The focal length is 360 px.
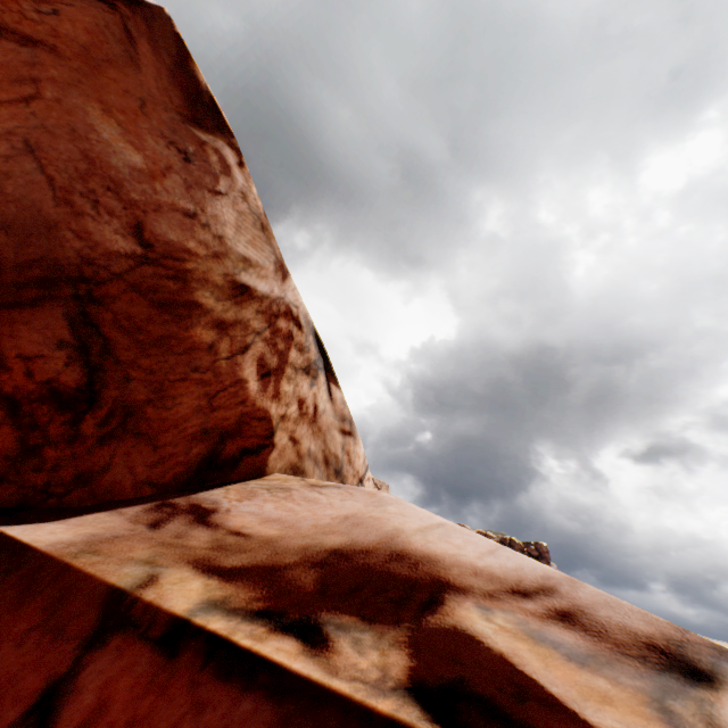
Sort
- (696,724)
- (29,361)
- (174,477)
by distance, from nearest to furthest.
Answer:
(696,724) → (29,361) → (174,477)

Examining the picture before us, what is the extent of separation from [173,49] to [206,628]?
32.3 ft

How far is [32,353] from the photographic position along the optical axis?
15.3 ft

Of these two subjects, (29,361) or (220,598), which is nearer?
(220,598)

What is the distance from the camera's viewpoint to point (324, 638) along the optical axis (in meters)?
2.59

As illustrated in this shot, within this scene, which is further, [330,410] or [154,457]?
[330,410]

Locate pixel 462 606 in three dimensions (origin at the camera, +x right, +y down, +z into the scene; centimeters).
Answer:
(80, 197, 295)

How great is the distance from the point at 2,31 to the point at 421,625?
978 cm

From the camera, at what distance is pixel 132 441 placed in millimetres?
5457

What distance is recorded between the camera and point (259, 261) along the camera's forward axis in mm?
7074

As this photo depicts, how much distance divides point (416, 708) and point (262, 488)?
448 centimetres

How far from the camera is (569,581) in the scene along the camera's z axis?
11.2 ft

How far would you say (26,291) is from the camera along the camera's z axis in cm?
454

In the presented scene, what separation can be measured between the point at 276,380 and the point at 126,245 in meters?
3.35

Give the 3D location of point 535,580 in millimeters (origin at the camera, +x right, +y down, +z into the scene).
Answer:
(1600, 2025, 3402)

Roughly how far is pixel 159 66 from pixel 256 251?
403 cm

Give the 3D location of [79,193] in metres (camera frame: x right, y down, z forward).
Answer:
(-3.99, -2.38, 5.10)

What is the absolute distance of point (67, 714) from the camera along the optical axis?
2.42 m

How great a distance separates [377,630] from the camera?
2672mm

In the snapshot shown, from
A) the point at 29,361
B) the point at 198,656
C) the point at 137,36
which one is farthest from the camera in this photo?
the point at 137,36

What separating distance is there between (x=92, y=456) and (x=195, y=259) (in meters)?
3.32

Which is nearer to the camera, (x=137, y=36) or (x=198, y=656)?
(x=198, y=656)

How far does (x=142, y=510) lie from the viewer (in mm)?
5047
